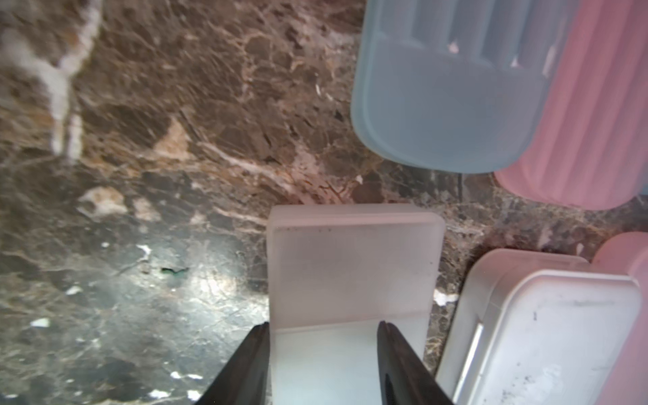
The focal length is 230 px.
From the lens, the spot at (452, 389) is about 0.132m away.
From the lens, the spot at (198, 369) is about 0.116m away.
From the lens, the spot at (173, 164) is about 0.093m away.
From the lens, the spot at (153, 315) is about 0.106m away.
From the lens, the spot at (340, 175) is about 0.105m away.
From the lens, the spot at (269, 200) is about 0.103m away.
